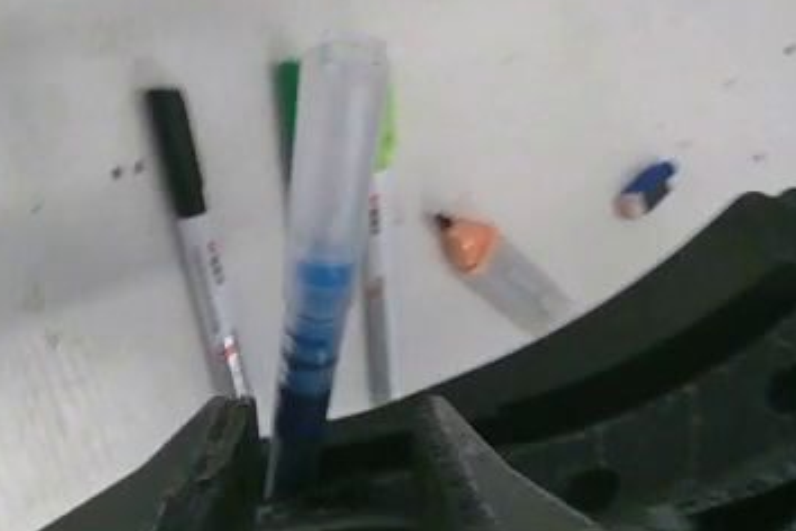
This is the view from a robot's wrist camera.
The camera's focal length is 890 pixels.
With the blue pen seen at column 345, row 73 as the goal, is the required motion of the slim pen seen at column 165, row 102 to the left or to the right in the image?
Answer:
right
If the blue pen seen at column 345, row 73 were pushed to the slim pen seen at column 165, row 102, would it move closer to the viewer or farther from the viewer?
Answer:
farther
